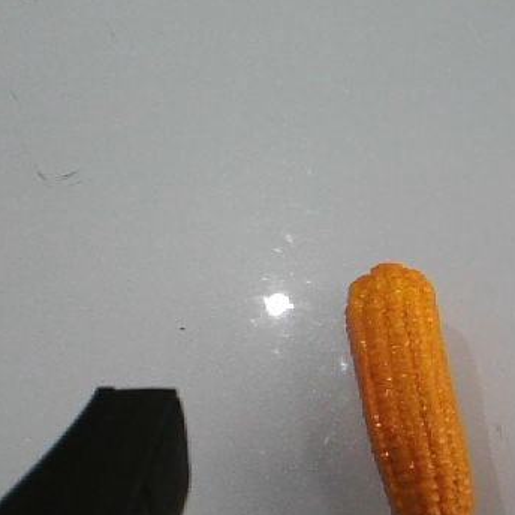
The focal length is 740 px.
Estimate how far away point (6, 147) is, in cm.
53.0
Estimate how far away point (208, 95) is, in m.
0.515
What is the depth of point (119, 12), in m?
0.587
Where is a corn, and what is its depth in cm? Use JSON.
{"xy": [416, 430], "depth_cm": 31.6}
